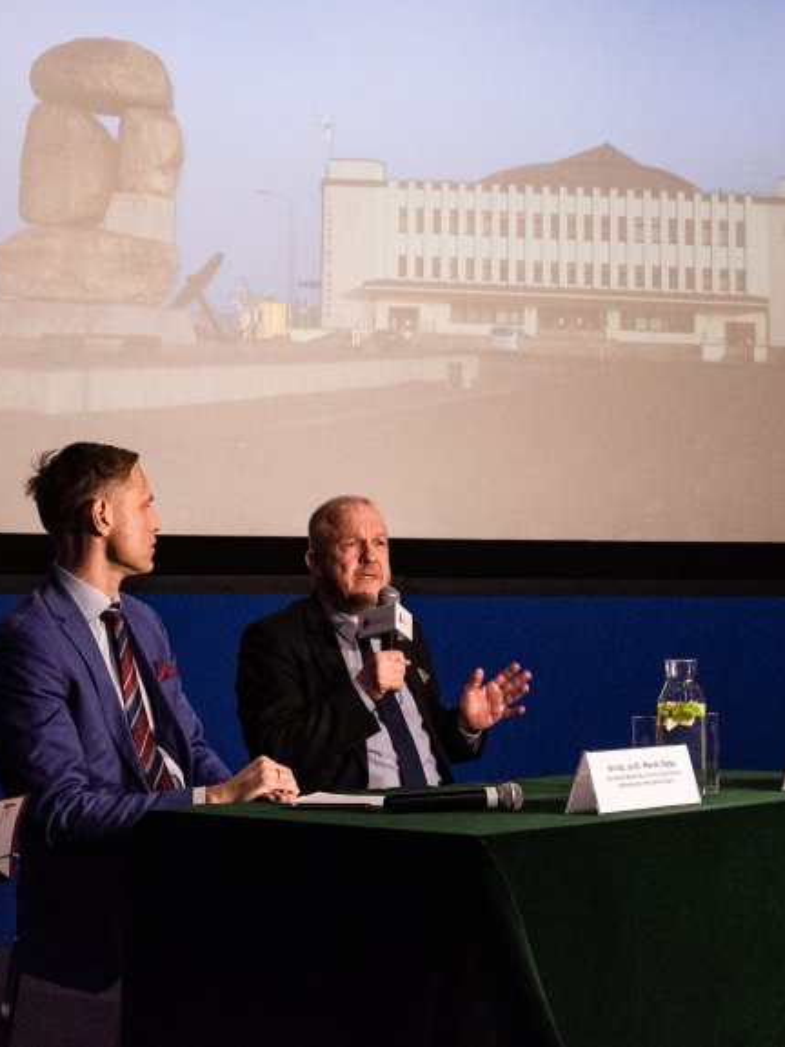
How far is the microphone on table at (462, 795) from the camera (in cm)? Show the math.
Endpoints: (383, 798), (523, 796)
Actual size: about 19.7 cm
Size in pixels = sqrt((523 - 383)^2 + (798 - 796)^2) = 140 px
Focal length: about 1720 px
Distance from the camera = focal length * actual size / size in pixels = 1720 * 19.7 / 140 = 242.0 cm
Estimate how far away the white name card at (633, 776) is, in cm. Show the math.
Endpoints: (565, 805), (702, 794)
Actual size: about 19.3 cm
Size in pixels = sqrt((702 - 565)^2 + (805 - 794)^2) = 137 px
Distance from the camera = focal length * actual size / size in pixels = 1720 * 19.3 / 137 = 242.3 cm
